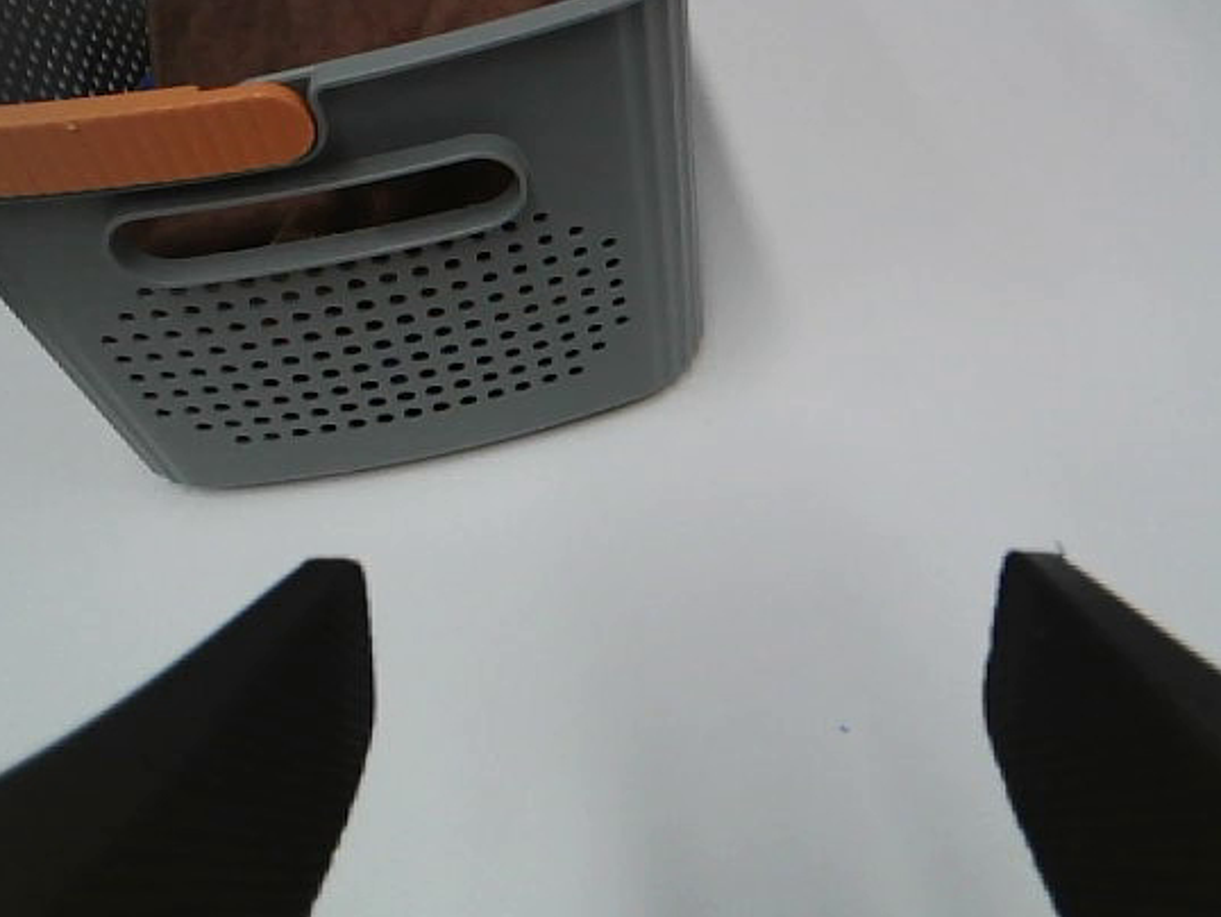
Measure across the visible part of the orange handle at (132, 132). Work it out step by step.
Real size ≈ 2.4 cm
Edge pixels: (128, 94), (138, 184)
Apparent size = √((138 - 128)² + (184 - 94)²) = 91 px
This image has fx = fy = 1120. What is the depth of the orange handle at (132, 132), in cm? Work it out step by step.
Distance from the camera = focal length · real size / apparent size = 1120 · 2.4 / 91 = 29.5 cm
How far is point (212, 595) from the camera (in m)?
0.417
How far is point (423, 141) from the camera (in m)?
0.320
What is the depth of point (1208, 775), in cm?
7.8
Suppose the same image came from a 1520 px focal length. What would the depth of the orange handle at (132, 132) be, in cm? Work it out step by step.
Distance from the camera = focal length · real size / apparent size = 1520 · 2.4 / 91 = 40.1 cm
